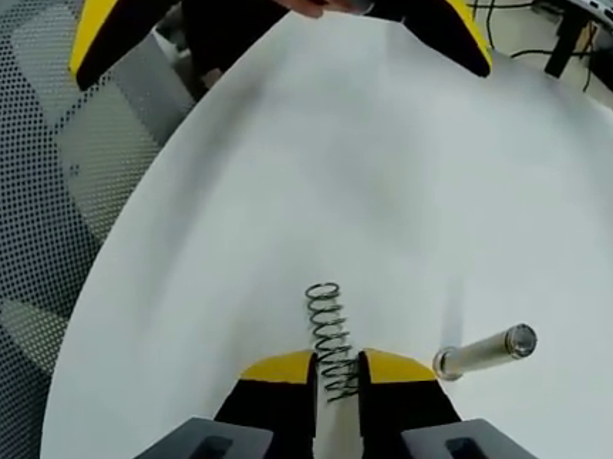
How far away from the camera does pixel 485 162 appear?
18.8 centimetres

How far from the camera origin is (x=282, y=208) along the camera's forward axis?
0.542 ft

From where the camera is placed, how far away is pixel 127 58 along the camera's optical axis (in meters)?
0.163

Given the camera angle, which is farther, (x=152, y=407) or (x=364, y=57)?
(x=364, y=57)

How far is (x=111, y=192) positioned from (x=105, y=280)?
0.210 feet

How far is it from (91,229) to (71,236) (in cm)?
1.6

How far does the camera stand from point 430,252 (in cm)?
15.1

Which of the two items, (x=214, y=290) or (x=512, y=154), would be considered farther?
(x=512, y=154)

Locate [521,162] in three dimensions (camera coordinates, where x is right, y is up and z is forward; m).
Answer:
(0.168, 0.052, 0.190)

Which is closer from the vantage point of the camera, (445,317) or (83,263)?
(445,317)

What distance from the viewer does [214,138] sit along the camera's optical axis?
7.75 inches

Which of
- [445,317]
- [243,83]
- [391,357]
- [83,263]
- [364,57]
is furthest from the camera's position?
[364,57]

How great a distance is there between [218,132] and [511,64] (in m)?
0.387

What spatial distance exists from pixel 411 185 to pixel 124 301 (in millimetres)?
177

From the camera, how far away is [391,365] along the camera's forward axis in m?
0.092

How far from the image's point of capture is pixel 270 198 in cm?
16.9

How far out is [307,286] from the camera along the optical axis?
14.1 centimetres

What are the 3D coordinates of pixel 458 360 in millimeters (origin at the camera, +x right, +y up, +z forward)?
(60, -54, 103)

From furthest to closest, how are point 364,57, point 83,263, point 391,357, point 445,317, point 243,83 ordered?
point 364,57 → point 243,83 → point 83,263 → point 445,317 → point 391,357

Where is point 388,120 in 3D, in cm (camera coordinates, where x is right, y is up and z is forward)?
(6.1, 8.2, 20.8)

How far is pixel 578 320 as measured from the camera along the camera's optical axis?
0.401 ft

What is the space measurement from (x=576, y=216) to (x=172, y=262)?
10.99 inches
